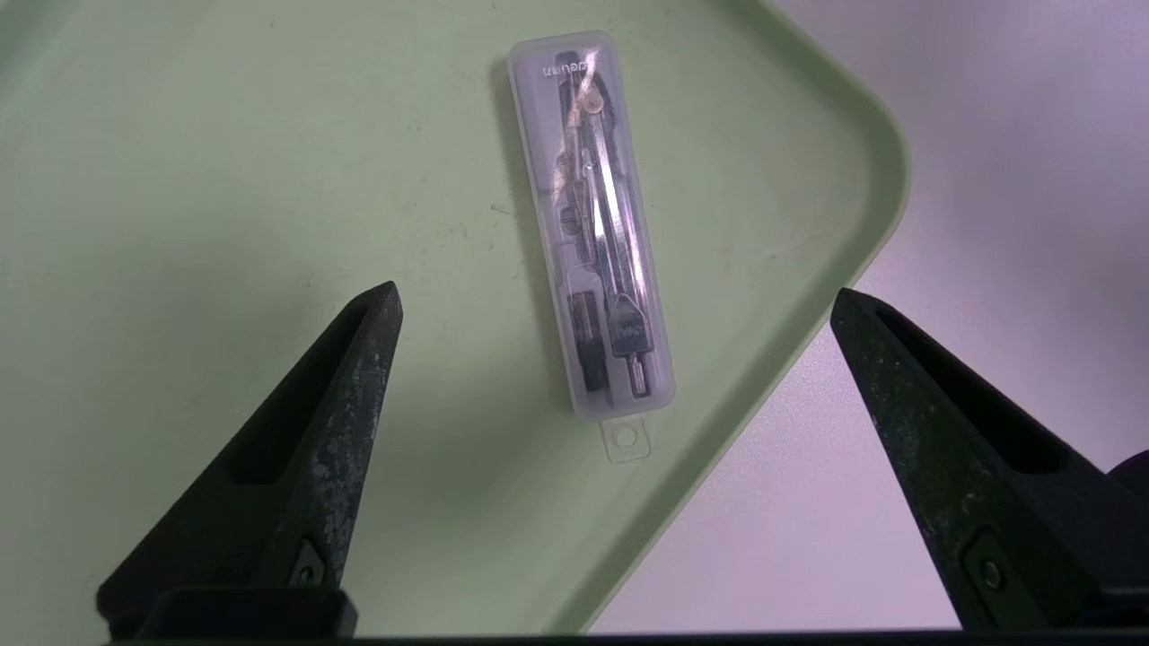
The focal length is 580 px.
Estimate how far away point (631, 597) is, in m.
0.217
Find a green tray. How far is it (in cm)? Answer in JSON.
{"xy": [261, 153], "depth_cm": 19.2}
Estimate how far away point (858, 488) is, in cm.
22.1
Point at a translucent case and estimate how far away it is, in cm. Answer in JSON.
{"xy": [564, 65], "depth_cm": 18.6}
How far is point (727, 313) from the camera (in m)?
0.209
